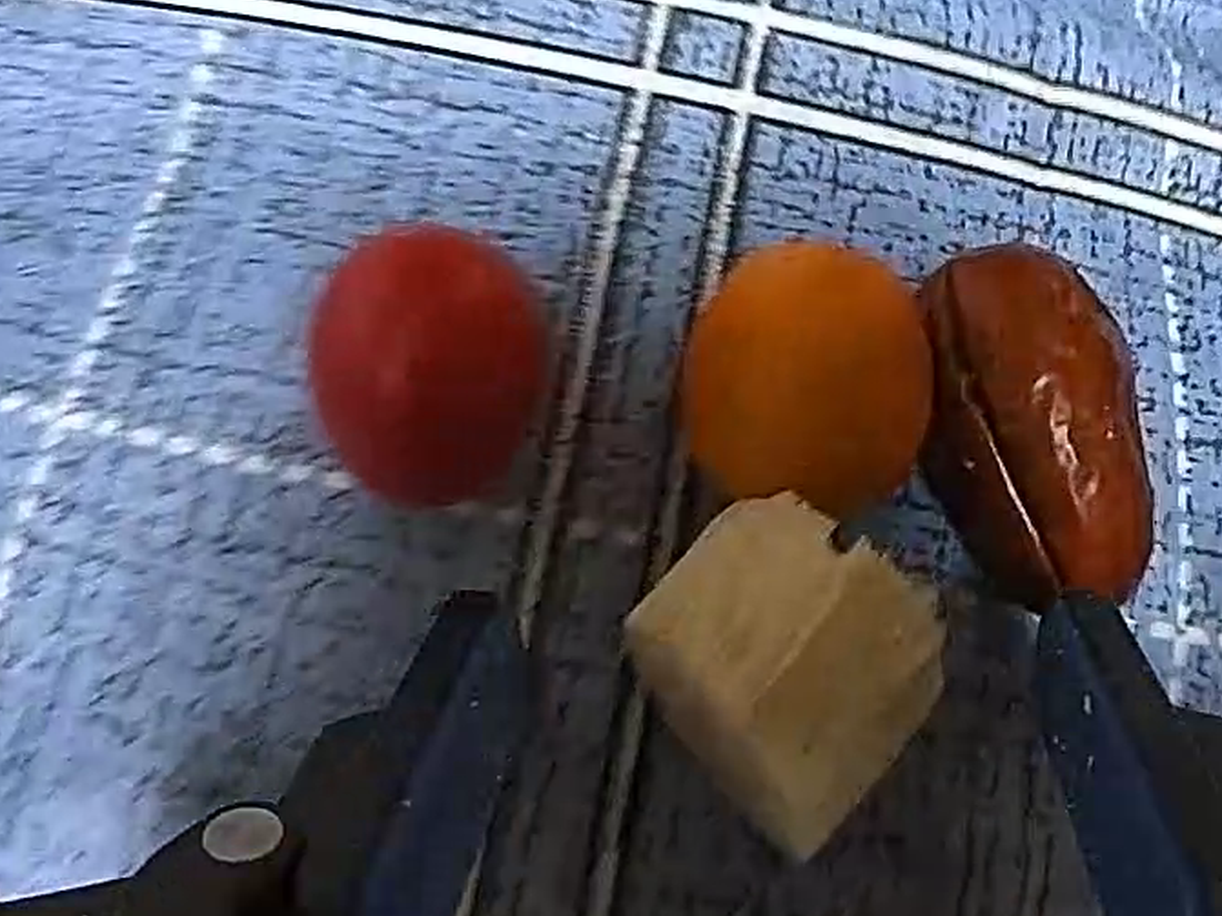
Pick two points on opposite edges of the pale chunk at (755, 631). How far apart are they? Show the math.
Physical span ≈ 3.0 cm
Edge pixels: (679, 563), (894, 754)
Apparent span = sqrt((894 - 679)^2 + (754 - 563)^2) = 288 px
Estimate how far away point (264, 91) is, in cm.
15.9
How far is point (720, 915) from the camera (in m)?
0.116
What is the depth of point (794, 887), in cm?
11.9
